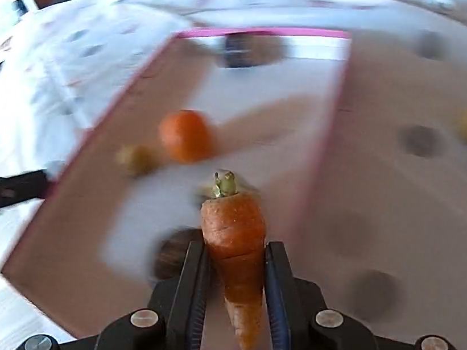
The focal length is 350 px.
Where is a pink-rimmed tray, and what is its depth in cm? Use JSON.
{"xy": [83, 258], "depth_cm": 23.2}
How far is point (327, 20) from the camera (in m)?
0.335
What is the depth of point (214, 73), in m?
0.337
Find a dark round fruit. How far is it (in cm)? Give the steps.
Pixel: (172, 250)
Edge pixels: (157, 280), (187, 227)
Size in pixels = √((187 − 157)² + (280 − 227)²) = 61 px
True size ≈ 3.5 cm
Depth = focal length × true size ÷ size in pixels = 350 × 3.5 ÷ 61 = 20.1 cm
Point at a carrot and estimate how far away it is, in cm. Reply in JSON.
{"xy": [231, 217], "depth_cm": 11.5}
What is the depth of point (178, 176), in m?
0.261
